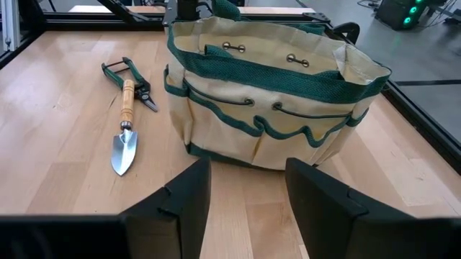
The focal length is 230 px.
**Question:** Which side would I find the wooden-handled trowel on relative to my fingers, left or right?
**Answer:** I'd say left.

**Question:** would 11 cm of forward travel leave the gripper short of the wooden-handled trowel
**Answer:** yes

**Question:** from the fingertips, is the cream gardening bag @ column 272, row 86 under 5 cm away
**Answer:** no

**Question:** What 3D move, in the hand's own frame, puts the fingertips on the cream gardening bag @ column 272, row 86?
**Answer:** The gripper should go 2.5 cm right, 2.1 cm up and 9.7 cm forward.

